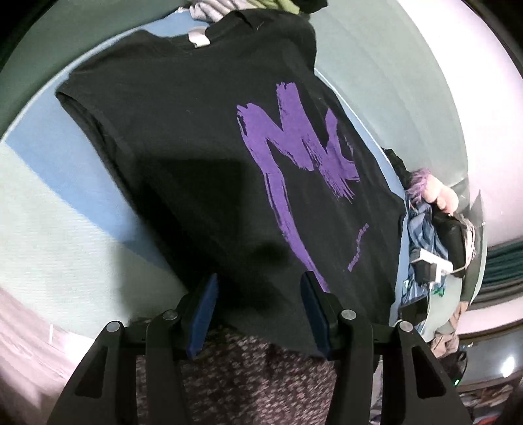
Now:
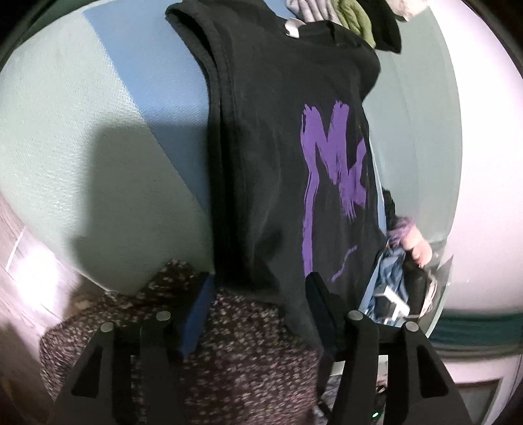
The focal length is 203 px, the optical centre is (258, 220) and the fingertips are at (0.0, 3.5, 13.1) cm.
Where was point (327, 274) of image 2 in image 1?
[339, 266]
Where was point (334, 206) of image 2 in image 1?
[321, 193]
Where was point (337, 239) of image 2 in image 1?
[338, 226]
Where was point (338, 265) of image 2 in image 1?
[351, 251]
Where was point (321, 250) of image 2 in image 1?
[320, 246]
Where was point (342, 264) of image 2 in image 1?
[356, 248]
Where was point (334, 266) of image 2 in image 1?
[345, 255]
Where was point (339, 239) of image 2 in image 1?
[341, 225]
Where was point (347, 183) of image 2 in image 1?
[329, 162]
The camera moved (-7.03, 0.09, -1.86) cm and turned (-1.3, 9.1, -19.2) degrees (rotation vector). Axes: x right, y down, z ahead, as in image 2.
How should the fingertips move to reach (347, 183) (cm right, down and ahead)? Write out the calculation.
Match in image 1: (329, 162)
Lens distortion: too large to triangulate
Estimated depth ≈ 31.2 cm
Right of the camera ≈ 15.0 cm
Down from the camera ≈ -6.2 cm
From the fingertips = (right, down, depth) - fingertips = (15.0, -6.2, 31.2) - (0.0, 3.5, 13.1) = (15.0, -9.7, 18.1) cm
Between the fingers? no
